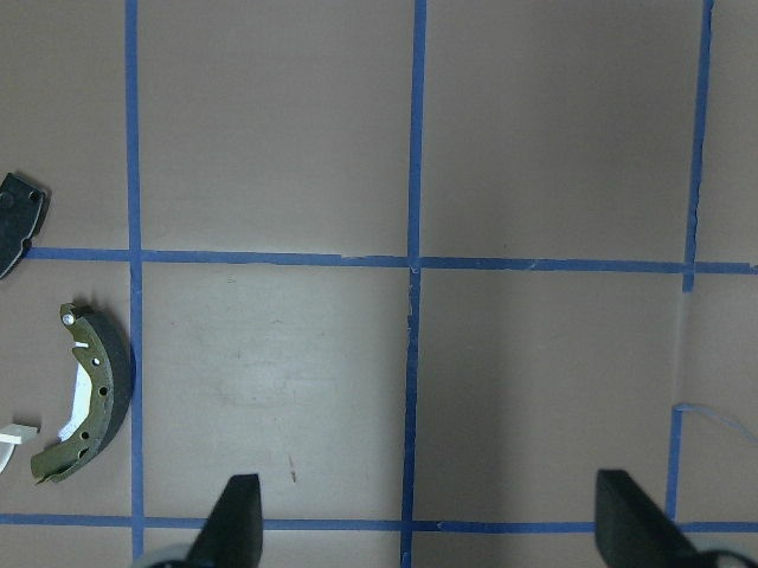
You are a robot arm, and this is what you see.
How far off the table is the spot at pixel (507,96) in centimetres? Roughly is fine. Its height is 0 cm.
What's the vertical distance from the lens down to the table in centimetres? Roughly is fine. It's 48 cm up.
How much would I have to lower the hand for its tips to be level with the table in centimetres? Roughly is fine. The tips are 32 cm up.
